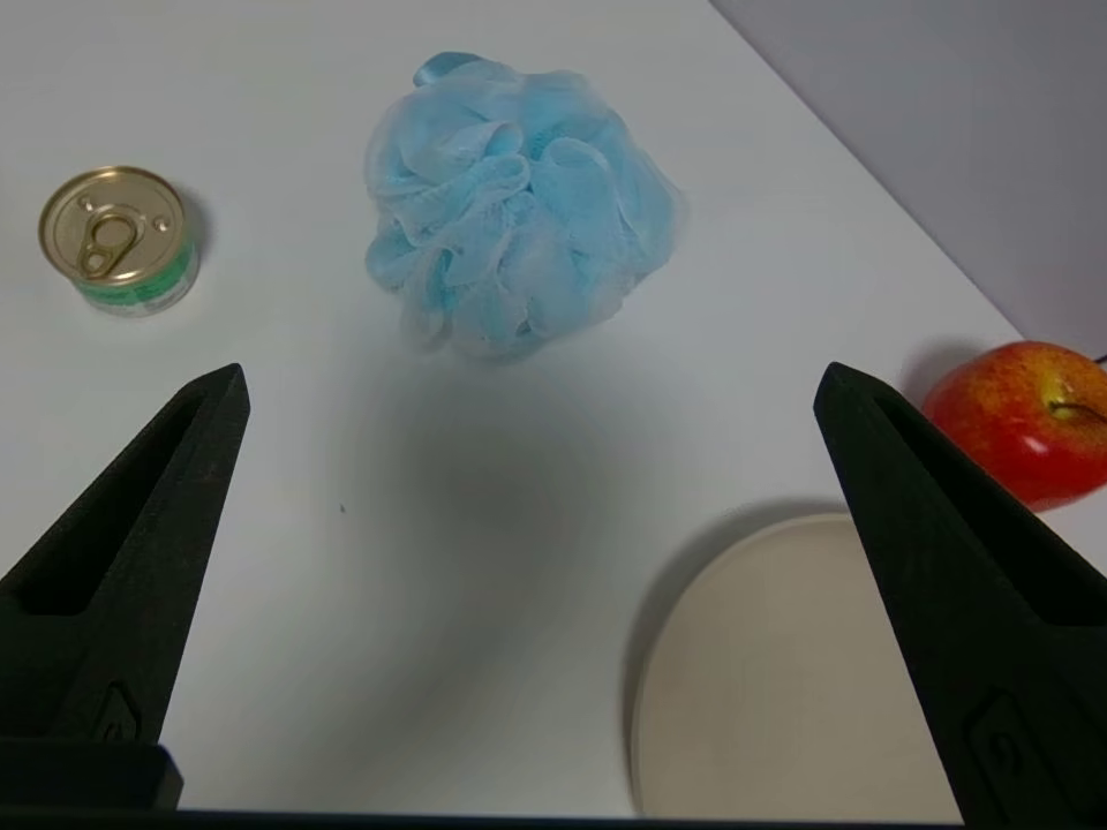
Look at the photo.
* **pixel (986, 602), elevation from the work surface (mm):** 276
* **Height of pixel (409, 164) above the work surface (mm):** 101
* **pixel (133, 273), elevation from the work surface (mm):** 36
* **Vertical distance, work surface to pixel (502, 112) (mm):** 119
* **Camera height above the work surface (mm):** 351
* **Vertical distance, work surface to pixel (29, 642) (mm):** 269
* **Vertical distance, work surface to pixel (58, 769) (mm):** 280
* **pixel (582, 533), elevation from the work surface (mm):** 0
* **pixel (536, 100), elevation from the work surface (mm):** 119
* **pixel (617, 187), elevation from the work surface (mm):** 108
